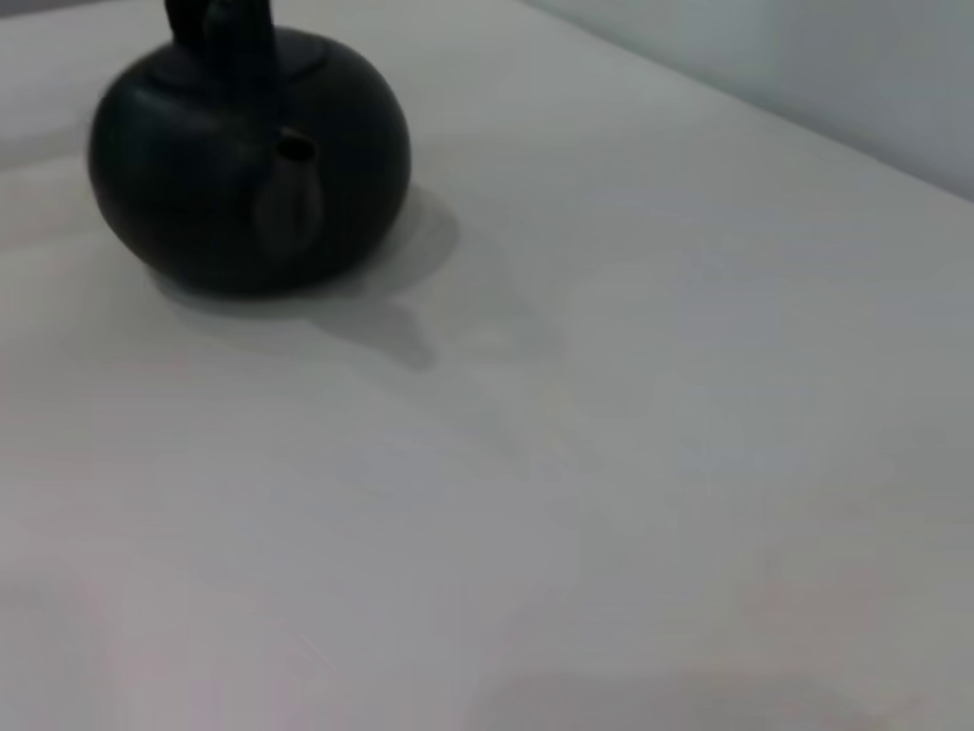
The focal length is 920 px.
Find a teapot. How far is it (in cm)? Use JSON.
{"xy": [248, 148], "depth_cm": 33.2}
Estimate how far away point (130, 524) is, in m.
0.284
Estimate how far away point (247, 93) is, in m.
0.334
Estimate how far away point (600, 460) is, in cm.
29.8
